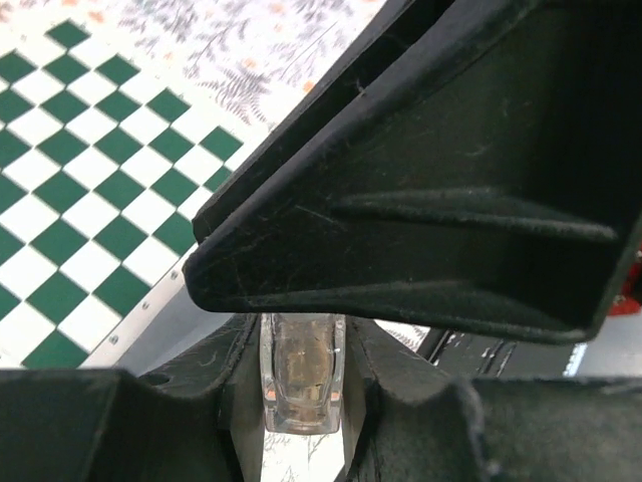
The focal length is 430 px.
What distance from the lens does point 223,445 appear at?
0.064m

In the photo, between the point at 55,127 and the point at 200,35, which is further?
the point at 200,35

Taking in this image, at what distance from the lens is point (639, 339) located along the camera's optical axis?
0.498 m

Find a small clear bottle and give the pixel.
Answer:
(302, 390)

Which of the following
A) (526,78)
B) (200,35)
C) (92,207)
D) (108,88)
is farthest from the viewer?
(200,35)

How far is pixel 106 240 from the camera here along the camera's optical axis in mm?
393

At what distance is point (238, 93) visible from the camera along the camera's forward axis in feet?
1.668

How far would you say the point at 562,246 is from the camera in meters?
0.083

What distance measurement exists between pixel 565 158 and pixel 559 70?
16 millimetres

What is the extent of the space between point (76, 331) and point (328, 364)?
12.74 inches

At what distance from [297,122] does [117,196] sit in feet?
1.235

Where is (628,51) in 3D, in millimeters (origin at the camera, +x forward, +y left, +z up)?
(65, -46, 28)

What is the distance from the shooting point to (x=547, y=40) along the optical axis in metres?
0.067

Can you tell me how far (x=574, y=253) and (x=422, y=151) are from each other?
35 mm

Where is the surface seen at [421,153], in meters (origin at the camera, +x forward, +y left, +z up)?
(0.076, -0.018, 0.015)

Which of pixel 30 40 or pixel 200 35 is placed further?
pixel 200 35

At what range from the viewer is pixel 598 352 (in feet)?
1.559

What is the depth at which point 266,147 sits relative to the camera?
0.096 meters
